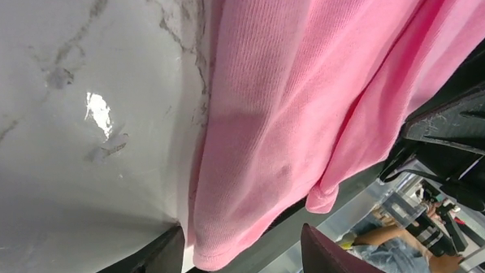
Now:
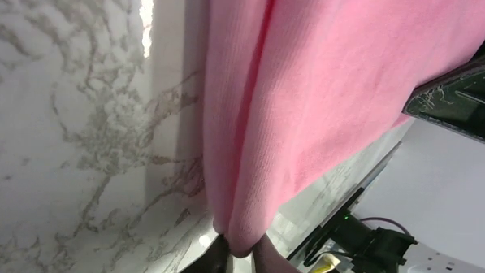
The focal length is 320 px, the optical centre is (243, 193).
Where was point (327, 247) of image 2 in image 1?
[411, 166]
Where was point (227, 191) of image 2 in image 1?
moved
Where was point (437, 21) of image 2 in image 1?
out of view
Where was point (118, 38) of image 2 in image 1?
out of view
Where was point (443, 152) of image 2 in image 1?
out of view
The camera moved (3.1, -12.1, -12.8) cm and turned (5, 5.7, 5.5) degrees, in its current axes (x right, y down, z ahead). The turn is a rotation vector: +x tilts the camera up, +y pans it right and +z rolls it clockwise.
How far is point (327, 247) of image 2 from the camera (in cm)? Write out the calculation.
Match in image 1: (411, 166)
Lens distortion: small
With the camera's turn undone = (411, 166) rotated by (-5, -5.7, -5.5) degrees = (370, 181)
Shift in y = 181 - 247 = -66 px
Pixels from centre = 181 - 193 = -12 px
Depth = (focal length · move down - pixels from centre · move ahead) / shift = (320 · (-12.1) - (-12) · (-12.8)) / (-66) = (-3872 - 153.6) / (-66) = -4025.6 / (-66) = 61.0 cm
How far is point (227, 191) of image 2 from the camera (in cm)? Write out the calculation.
Match in image 1: it moved, so can't triangulate
Depth ≈ 10.7 cm
